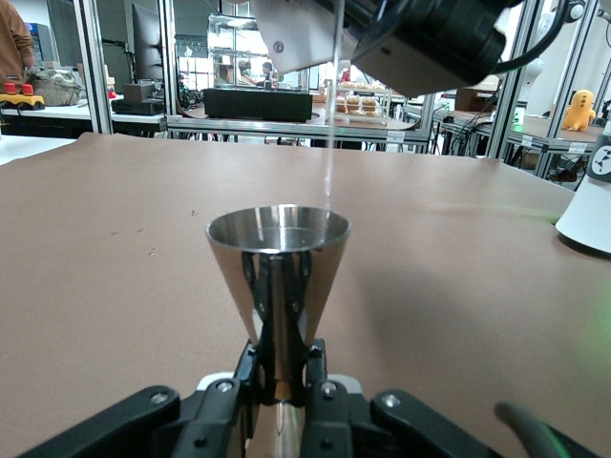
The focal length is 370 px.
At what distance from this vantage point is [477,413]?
0.24 metres

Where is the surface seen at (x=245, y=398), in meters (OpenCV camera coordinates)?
(-0.021, 0.056, 0.124)

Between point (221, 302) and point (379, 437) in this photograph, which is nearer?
point (379, 437)

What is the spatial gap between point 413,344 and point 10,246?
43.5cm

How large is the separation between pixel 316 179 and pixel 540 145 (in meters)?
1.65

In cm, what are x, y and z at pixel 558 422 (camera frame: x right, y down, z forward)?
(16.1, 12.2, 23.6)

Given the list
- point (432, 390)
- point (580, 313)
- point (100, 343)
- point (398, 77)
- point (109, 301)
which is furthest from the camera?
point (580, 313)

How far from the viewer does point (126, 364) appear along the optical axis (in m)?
0.26

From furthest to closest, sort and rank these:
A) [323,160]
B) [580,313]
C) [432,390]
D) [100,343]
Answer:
[323,160] → [580,313] → [100,343] → [432,390]

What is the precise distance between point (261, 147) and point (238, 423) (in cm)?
99.8

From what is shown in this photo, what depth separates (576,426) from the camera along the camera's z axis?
233 millimetres

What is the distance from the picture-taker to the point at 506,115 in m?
1.08

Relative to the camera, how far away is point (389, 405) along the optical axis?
0.11 metres

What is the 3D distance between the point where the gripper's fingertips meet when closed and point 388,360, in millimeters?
140

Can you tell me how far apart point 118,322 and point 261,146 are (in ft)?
2.74

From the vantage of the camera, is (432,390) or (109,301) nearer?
(432,390)

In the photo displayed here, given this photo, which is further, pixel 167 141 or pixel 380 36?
pixel 167 141

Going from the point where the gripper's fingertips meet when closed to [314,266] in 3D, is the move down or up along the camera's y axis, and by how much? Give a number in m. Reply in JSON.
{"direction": "up", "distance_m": 0.052}

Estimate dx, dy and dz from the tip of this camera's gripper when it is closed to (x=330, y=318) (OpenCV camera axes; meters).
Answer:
(0.030, 0.013, 0.162)

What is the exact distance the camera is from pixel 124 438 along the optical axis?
9.6cm

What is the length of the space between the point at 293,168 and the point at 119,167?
362 millimetres

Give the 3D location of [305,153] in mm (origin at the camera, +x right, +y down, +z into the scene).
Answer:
(-9, -217, 1005)

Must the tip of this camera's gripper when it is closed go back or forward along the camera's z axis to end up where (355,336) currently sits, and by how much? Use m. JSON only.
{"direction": "forward", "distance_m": 0.140}

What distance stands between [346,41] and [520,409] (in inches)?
10.94

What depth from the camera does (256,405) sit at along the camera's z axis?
0.14 metres

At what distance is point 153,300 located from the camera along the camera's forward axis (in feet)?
1.09

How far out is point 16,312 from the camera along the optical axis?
0.990ft
